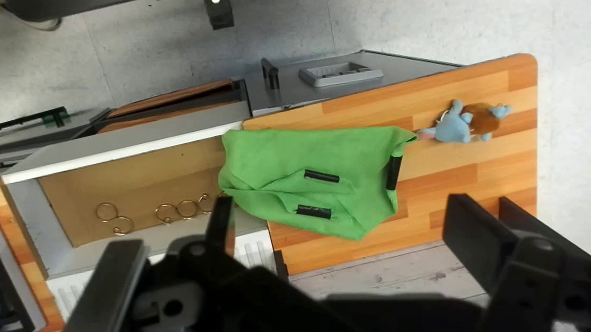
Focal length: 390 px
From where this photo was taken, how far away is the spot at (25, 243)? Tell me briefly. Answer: The camera is separated from the spot at (25, 243) by 20.9 in.
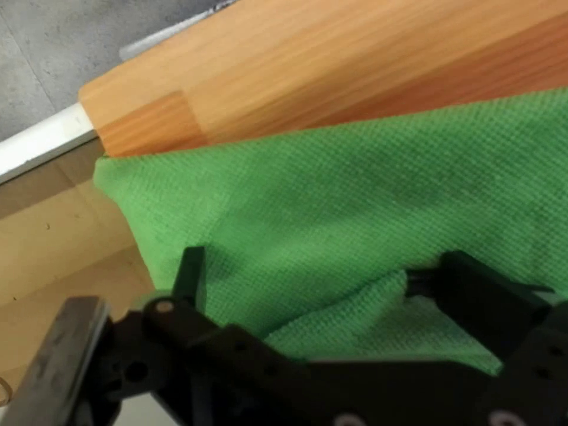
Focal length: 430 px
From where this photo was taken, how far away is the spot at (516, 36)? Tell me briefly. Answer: The camera is separated from the spot at (516, 36) by 6.4 in.
